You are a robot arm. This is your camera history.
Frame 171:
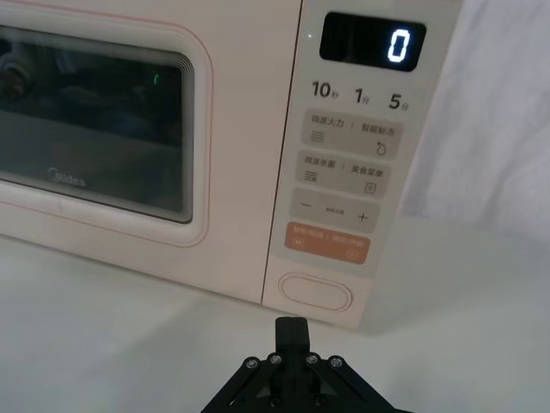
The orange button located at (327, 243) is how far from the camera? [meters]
0.240 m.
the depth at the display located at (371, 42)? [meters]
0.179 m.
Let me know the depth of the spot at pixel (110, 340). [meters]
0.250 m.
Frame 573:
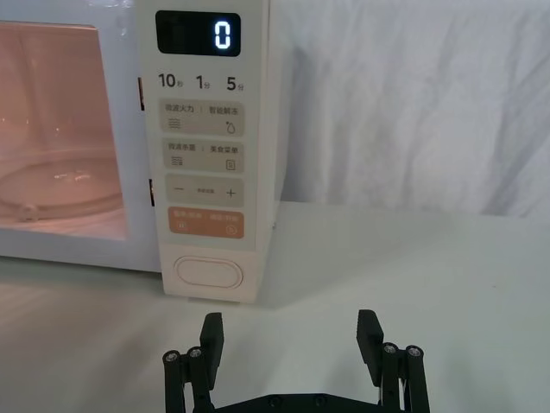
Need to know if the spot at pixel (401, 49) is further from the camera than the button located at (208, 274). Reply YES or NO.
YES.
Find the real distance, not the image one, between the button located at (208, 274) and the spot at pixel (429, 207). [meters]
0.452 m.
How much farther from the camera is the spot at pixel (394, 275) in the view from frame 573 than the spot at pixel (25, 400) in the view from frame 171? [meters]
0.153 m.
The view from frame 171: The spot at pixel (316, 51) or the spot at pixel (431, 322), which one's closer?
The spot at pixel (316, 51).
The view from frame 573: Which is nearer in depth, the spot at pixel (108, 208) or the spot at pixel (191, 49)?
The spot at pixel (191, 49).
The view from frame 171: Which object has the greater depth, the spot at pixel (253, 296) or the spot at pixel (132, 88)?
The spot at pixel (253, 296).
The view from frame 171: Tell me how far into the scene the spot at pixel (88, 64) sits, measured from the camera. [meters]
0.224 m.
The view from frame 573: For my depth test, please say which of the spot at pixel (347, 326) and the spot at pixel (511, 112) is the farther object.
The spot at pixel (511, 112).
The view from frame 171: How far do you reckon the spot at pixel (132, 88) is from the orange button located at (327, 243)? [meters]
0.169 m.
